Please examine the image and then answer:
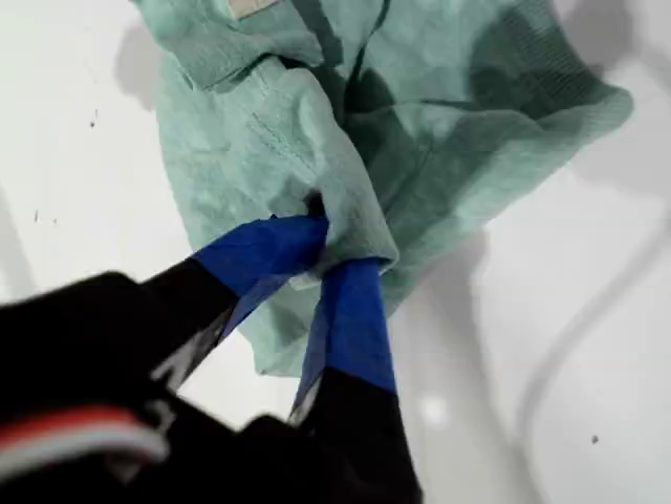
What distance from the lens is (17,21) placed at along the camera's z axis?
13.54 inches

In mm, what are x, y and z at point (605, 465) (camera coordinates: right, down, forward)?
(109, 85, 207)

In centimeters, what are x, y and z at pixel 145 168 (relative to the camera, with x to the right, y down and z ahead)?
(-11.0, -5.0, 30.4)

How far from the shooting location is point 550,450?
0.216 m

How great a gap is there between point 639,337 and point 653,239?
38mm

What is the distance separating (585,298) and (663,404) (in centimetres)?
4.7

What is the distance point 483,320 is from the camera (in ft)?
0.731

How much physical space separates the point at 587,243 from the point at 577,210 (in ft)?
0.044

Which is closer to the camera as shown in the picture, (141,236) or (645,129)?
(645,129)

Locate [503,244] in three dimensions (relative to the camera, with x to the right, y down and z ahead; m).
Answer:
(0.072, -0.004, 0.218)

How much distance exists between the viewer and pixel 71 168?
0.333 meters

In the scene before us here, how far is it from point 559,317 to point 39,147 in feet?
1.090

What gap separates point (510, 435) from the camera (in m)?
0.222

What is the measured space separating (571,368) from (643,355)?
2.6 cm

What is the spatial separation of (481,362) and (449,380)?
17 millimetres

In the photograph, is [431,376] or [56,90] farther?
[56,90]

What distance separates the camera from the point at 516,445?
0.727ft

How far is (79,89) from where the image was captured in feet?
1.062

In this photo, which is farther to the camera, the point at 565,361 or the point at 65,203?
the point at 65,203

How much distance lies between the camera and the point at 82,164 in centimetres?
32.8

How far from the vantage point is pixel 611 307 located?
20.2cm
